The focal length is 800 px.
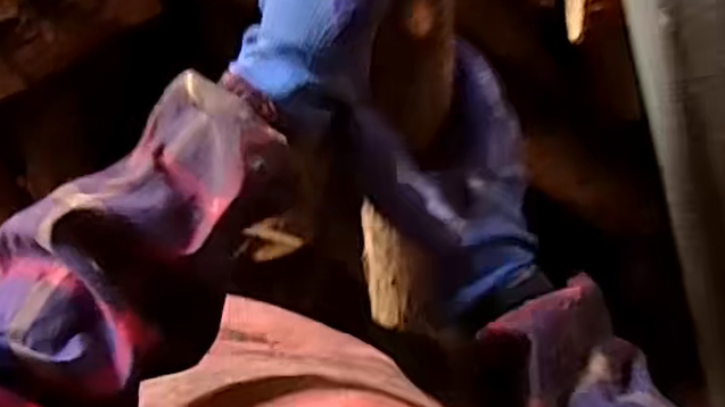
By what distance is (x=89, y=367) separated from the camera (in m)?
0.313

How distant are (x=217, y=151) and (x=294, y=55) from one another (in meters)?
0.056

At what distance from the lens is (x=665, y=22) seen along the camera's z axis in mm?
487

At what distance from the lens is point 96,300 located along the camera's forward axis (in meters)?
0.321

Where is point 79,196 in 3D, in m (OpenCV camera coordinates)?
(-0.123, -0.003, 0.330)

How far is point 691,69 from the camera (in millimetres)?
487

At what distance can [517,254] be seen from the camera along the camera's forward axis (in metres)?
0.421

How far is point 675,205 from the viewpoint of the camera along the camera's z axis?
51.8cm

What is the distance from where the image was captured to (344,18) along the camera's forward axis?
0.363 metres

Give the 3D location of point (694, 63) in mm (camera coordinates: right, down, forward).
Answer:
(175, -77, 487)

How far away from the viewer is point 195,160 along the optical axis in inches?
14.03

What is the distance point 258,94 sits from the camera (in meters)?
0.362

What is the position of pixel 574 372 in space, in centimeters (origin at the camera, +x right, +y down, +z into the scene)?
(9.4, 7.9, 40.3)

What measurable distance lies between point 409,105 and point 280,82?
8.2 cm
